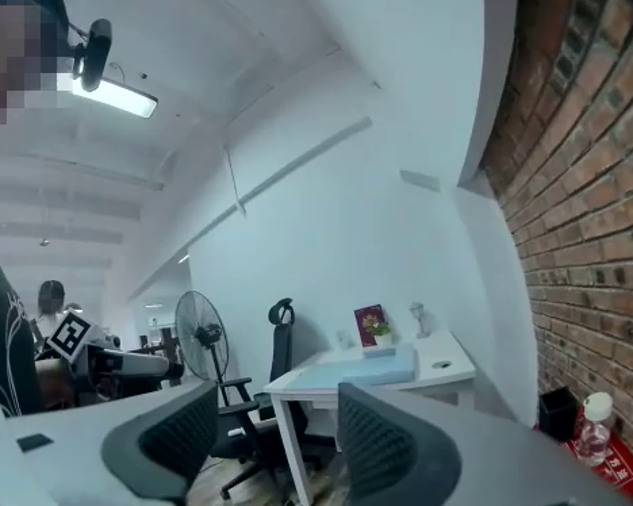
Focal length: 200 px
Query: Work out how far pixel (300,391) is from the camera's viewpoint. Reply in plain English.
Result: Along the camera's viewing axis, pixel (300,391) is 68.2 centimetres out.
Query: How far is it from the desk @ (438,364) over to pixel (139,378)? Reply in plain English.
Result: Taking depth into account, the desk @ (438,364) and pixel (139,378) are 79.4 centimetres apart.
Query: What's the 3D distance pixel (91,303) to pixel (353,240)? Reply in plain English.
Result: In the real scene, pixel (91,303) and pixel (353,240) are separated by 583.0 centimetres, point to point.
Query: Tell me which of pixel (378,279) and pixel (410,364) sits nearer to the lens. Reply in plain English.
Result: In the depth comparison of pixel (378,279) and pixel (410,364), the closer one is pixel (410,364).
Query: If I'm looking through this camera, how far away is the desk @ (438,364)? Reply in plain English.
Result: The distance between the lens and the desk @ (438,364) is 58.7 centimetres.
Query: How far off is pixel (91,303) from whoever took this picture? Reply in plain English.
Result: Pixel (91,303) lies at roughly 291.3 centimetres from the camera.
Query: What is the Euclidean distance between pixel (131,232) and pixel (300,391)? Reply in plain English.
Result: From pixel (131,232) to pixel (300,391) it is 444.9 centimetres.
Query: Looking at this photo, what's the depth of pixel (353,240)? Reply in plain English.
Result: From where the picture was taken, pixel (353,240) is about 128.5 centimetres away.
